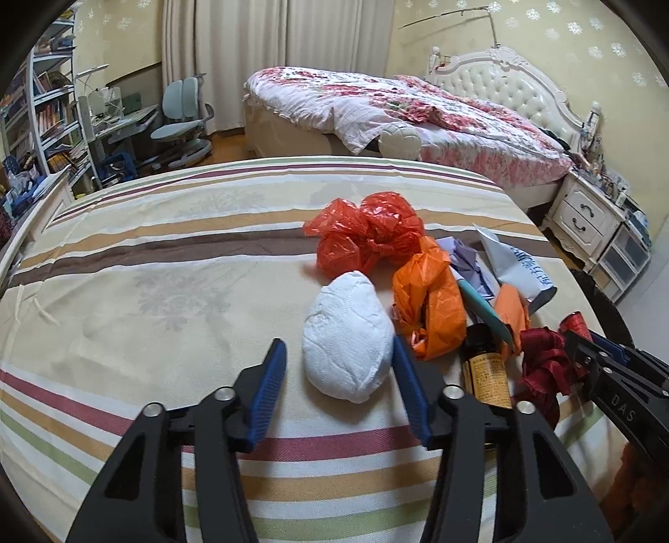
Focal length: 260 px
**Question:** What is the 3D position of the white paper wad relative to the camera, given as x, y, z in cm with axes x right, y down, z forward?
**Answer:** (0.4, 2.2, 10.6)

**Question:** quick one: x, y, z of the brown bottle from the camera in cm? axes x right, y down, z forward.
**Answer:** (7.5, 4.6, 10.6)

